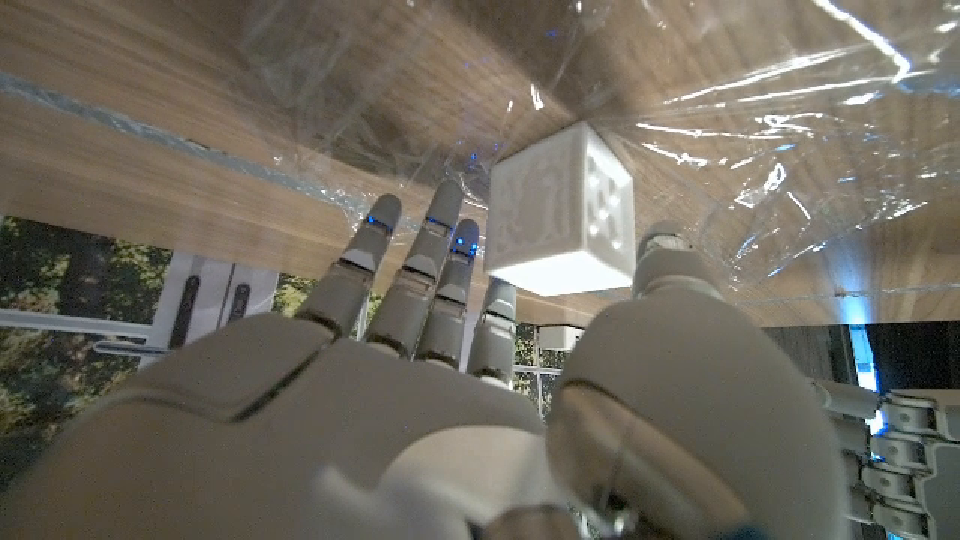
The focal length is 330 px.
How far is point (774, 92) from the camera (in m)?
0.117
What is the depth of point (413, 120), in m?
0.143
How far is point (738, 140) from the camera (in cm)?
14.1
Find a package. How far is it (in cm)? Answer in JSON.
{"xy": [563, 212], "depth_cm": 13.2}
